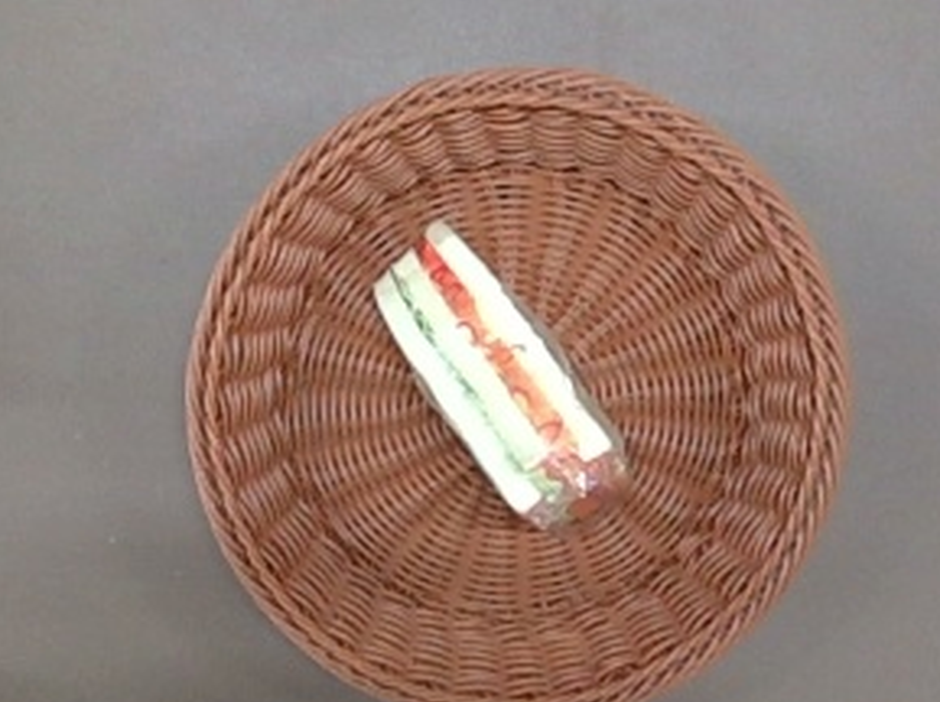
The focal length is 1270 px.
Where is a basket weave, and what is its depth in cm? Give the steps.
Location: (606, 199)
Edge pixels: (190, 396), (847, 396)
Size in the image = 847 - 190 = 657 px
Real size ≈ 29.0 cm
Depth = focal length * real size / size in the image = 1270 * 29.0 / 657 = 56.1 cm
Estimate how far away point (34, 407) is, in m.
0.616
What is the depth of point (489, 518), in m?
0.611
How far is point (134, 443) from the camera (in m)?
0.619
